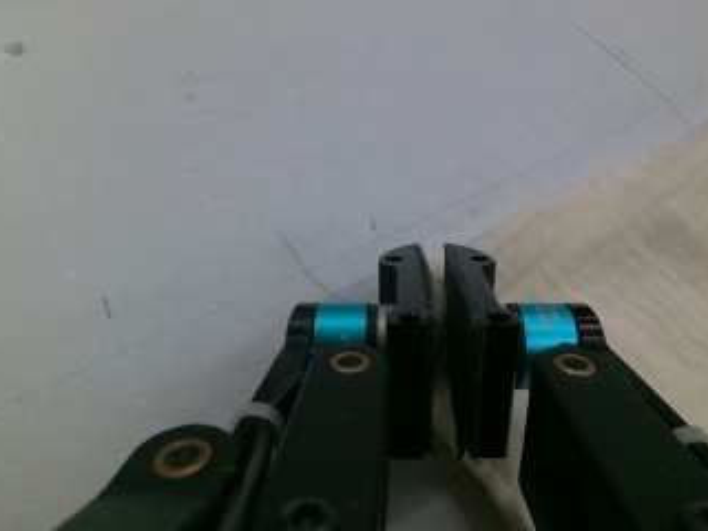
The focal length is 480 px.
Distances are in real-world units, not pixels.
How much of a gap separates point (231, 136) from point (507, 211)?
8.4 centimetres

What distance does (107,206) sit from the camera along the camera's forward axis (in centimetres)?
12.8

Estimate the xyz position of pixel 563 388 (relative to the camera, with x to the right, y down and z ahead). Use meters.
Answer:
(0.029, 0.017, 0.064)

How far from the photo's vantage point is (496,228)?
0.13 m

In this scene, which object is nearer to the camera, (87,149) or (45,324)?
(45,324)

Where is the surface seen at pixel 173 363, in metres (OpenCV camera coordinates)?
(-0.039, 0.021, 0.107)

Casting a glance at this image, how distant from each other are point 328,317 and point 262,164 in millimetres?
70

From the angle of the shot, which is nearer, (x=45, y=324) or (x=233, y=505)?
(x=233, y=505)

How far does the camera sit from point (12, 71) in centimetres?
15.3

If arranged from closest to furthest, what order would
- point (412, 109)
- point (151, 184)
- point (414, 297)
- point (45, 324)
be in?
point (414, 297), point (45, 324), point (151, 184), point (412, 109)

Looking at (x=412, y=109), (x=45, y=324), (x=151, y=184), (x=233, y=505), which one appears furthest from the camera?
(x=412, y=109)

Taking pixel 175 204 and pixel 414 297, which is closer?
pixel 414 297

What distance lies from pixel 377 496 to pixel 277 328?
6.7 cm

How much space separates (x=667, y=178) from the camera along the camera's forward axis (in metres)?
0.15

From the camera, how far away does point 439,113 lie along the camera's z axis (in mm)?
155

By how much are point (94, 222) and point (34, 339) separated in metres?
0.03

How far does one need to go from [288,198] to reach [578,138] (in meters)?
0.10

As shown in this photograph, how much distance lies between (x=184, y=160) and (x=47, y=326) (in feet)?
0.18

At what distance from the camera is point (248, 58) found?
0.536 ft

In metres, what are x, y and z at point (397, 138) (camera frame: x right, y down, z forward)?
(0.013, -0.039, 0.147)

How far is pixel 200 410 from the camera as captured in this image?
0.334ft

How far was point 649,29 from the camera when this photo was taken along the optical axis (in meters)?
0.19

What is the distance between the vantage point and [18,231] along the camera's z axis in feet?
0.40
